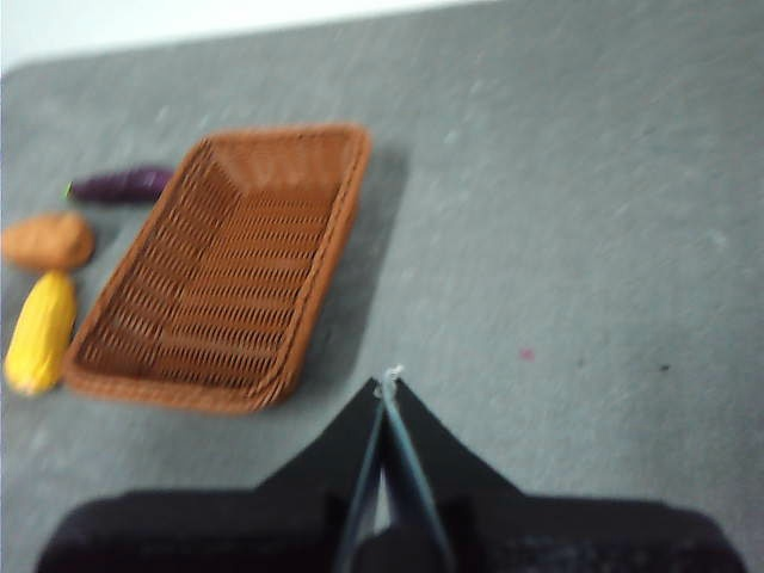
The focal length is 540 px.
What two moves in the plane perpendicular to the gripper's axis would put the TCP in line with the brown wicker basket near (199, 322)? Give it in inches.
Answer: 7 left / 5 down
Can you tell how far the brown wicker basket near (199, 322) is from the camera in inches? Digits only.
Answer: 19
